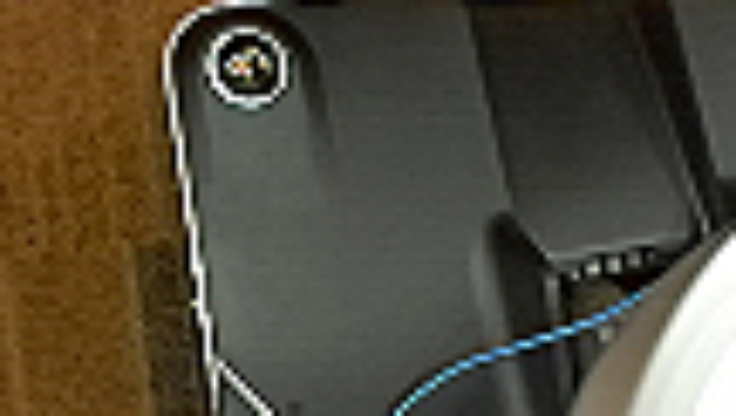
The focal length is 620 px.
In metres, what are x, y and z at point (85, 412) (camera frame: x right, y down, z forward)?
(-0.292, 0.215, 0.673)

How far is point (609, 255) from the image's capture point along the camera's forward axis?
47.4 centimetres

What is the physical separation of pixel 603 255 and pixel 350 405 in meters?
0.23

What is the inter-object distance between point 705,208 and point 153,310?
1.844ft

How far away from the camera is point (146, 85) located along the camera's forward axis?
2.333ft

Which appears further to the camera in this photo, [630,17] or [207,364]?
[630,17]

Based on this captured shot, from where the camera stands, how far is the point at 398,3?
0.48m

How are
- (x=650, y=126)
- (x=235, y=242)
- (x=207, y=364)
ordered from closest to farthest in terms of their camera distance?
(x=207, y=364) → (x=235, y=242) → (x=650, y=126)

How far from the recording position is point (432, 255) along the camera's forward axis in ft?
1.48

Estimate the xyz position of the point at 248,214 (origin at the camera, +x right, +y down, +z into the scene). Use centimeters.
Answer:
(-8.3, 0.5, 45.1)

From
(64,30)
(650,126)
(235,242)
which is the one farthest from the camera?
(64,30)

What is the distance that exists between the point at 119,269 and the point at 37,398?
0.15m

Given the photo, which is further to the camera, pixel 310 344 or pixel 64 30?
pixel 64 30

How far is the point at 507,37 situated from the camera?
51.9 cm

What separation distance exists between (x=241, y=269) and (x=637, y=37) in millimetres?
394

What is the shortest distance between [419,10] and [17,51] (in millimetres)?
452

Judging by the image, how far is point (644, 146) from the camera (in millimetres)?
515

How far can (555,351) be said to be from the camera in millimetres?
418

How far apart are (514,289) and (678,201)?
0.20 metres

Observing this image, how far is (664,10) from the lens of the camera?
0.53 meters

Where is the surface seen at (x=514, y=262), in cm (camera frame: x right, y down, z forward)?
(10.5, 3.9, 43.3)

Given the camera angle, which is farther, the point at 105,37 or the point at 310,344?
the point at 105,37

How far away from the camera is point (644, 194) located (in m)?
0.50
